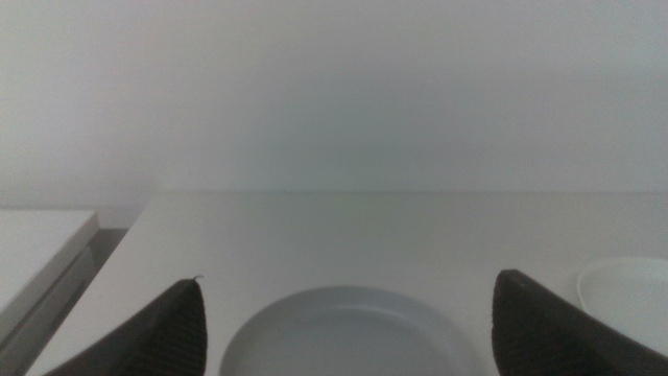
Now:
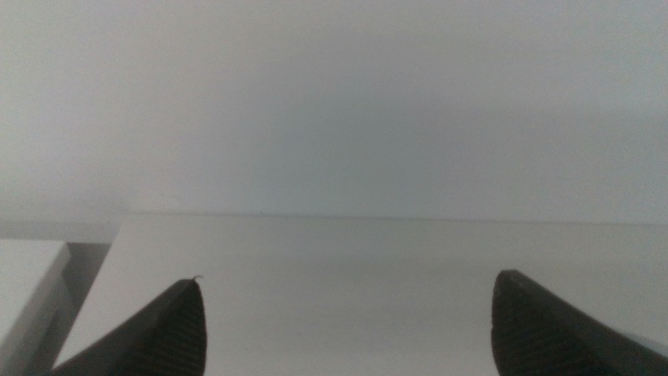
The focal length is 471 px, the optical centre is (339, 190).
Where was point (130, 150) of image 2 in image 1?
[163, 125]
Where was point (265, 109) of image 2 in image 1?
[288, 77]
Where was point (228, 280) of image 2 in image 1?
[255, 235]
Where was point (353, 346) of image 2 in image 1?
[383, 279]
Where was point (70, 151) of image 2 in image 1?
[106, 129]
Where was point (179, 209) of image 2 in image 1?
[206, 187]
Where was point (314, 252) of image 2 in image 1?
[339, 215]
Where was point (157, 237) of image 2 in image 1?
[185, 208]
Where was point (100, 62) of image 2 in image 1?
[138, 36]
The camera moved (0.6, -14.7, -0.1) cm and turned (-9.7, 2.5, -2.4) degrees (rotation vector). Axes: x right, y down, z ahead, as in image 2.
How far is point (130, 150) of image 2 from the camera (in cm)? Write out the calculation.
Same point in image 1: (163, 125)
Lens distortion: small
Without the rotation = (163, 125) rotated by (9.7, -2.5, 2.4) degrees = (136, 31)
Shift in y = 31 − 150 = -119 px
Pixels from centre = 31 − 190 = -159 px
Depth = (focal length × move down − pixels from centre × move ahead) / shift = (471 × (-14.7) − (-159) × (-0.1)) / (-119) = (-6923.7 − 15.9) / (-119) = -6939.6 / (-119) = 58.3 cm
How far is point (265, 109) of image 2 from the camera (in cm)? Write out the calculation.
Same point in image 1: (288, 77)
Lens distortion: small
Without the rotation = (288, 77) rotated by (9.7, -2.5, 2.4) degrees = (270, -15)
Shift in y = -15 − 109 = -124 px
Pixels from centre = -15 − 190 = -205 px
Depth = (focal length × move down − pixels from centre × move ahead) / shift = (471 × (-14.7) − (-205) × (-0.1)) / (-124) = (-6923.7 − 20.5) / (-124) = -6944.2 / (-124) = 56.0 cm
